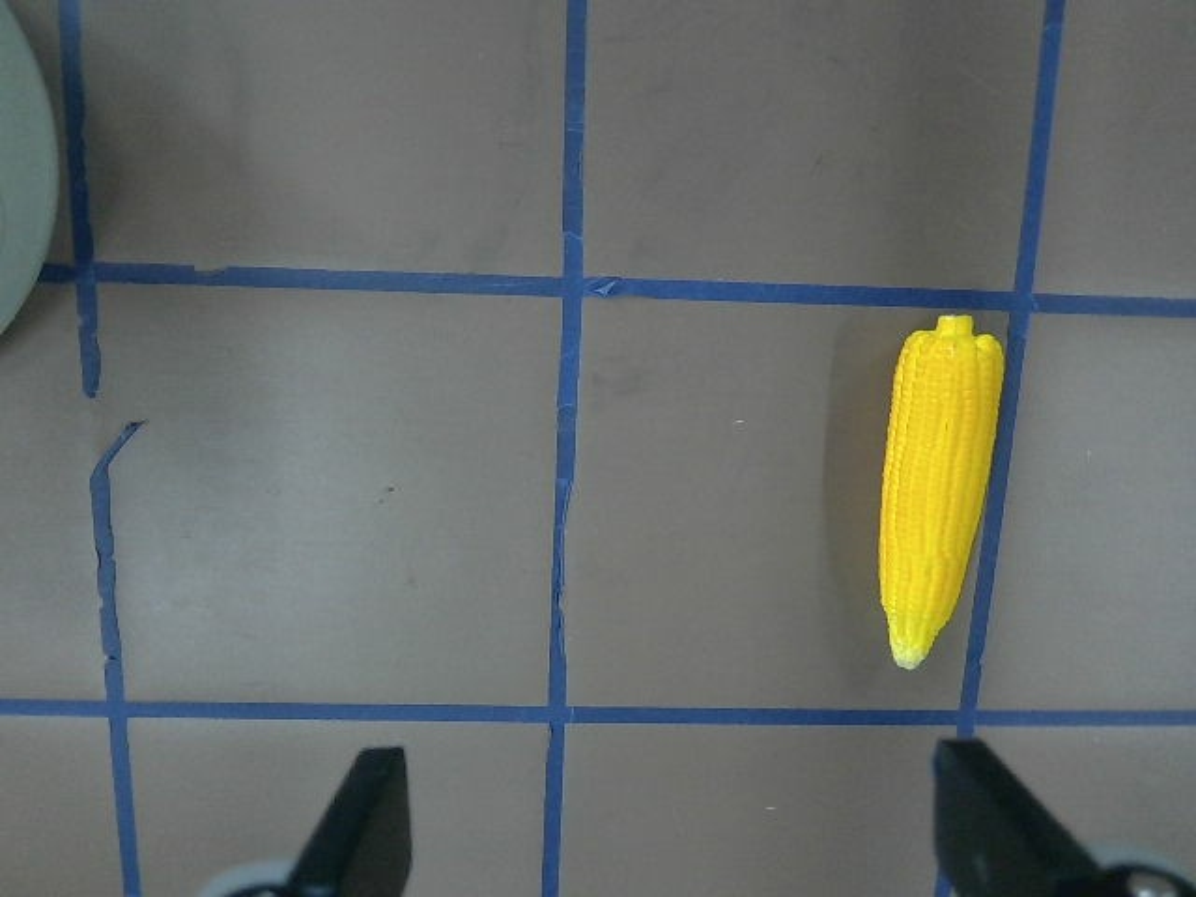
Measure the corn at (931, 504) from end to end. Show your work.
Physical size: about 18.7 cm
Edges: (912, 667), (955, 316)
Size in pixels = sqrt((955 - 912)^2 + (667 - 316)^2) = 354 px
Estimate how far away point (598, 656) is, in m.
0.489
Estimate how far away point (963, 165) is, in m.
0.442
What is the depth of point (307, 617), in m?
0.476
